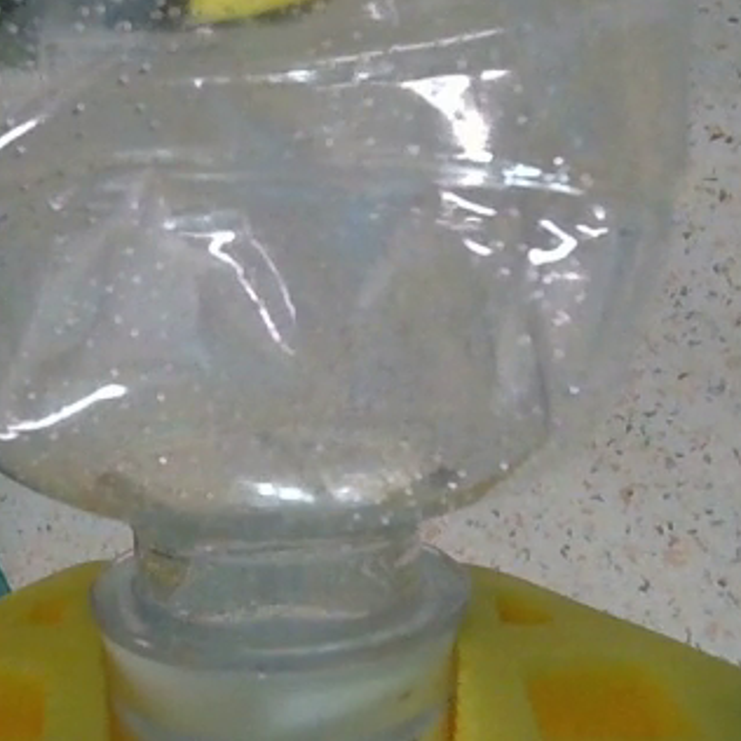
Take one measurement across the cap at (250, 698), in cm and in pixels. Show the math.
Physical size ~ 2.5 cm
Edge pixels: (112, 696), (449, 701)
Size in the image = sqrt((449 - 112)**2 + (701 - 696)**2) = 337 px
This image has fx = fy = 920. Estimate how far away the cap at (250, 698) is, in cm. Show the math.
Depth = focal length * physical size / size in the image = 920 * 2.5 / 337 = 6.8 cm
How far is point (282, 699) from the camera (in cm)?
6.5
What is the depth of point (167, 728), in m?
0.065
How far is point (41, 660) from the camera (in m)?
0.072
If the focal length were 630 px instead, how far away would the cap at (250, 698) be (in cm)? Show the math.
Depth = focal length * physical size / size in the image = 630 * 2.5 / 337 = 4.7 cm
